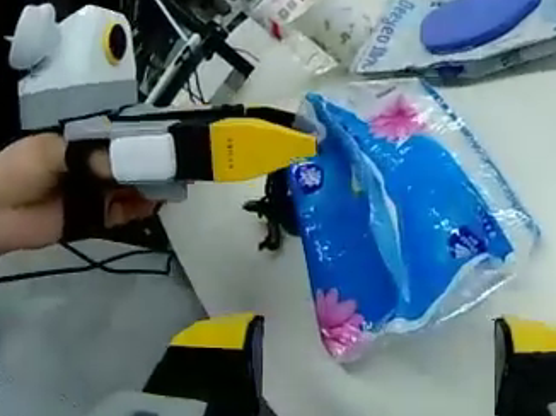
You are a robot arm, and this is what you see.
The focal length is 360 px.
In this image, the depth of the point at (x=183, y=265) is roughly 41.7 cm.
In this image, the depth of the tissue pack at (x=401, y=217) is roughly 13.9 cm.
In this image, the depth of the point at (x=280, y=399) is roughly 18.4 cm.
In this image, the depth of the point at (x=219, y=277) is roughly 32.1 cm.
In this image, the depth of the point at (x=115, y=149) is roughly 15.2 cm.
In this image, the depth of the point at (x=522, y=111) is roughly 14.6 cm.
